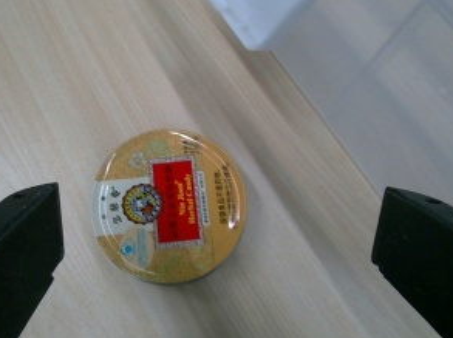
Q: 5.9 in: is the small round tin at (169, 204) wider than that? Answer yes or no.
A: No
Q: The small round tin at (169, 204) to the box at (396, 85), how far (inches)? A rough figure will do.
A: Approximately 6 in
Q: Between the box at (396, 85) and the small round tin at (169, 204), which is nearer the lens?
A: The small round tin
